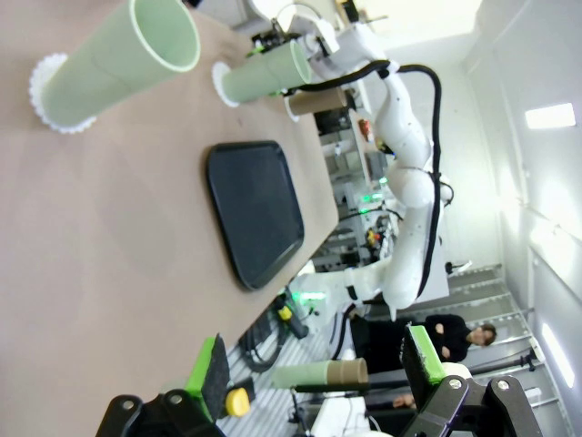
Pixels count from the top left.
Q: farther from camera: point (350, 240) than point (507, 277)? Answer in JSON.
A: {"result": false}
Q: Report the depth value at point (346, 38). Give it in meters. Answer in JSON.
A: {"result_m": 0.68}
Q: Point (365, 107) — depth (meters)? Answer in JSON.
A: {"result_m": 3.33}
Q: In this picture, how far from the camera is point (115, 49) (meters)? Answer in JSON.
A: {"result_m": 0.20}
